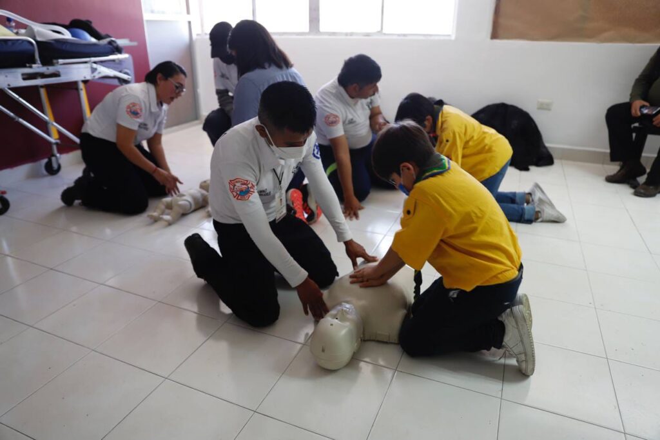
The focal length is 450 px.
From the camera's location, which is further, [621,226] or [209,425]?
[621,226]

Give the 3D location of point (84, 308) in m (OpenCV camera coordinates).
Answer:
(-0.99, 0.36, 1.82)

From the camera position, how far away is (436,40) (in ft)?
13.0

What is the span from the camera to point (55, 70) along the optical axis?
9.07 feet

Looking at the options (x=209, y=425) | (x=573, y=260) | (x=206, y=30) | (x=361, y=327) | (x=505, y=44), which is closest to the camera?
(x=209, y=425)

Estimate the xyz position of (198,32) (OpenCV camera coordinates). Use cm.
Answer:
(-143, -204, 494)

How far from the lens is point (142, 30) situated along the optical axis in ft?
13.5

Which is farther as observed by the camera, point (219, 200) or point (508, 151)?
point (508, 151)

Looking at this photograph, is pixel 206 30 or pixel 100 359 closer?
pixel 100 359

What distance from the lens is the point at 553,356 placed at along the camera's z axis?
1541 mm

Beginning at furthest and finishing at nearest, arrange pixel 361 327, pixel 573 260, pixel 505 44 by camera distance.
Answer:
1. pixel 505 44
2. pixel 573 260
3. pixel 361 327

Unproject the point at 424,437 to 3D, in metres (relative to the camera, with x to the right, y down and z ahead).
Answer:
(0.26, 0.60, 1.25)

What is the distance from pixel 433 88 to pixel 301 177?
201 cm

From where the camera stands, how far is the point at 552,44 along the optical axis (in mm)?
3635

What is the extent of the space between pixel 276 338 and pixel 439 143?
120 centimetres

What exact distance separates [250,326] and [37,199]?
2.09 metres

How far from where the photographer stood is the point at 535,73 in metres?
3.76

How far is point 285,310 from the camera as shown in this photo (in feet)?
5.94

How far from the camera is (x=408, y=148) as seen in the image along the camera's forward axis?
1.32m

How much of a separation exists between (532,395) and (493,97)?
312cm

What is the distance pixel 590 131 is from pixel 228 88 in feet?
9.58

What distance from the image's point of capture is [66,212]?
2.76m

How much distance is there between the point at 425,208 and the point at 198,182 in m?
2.32
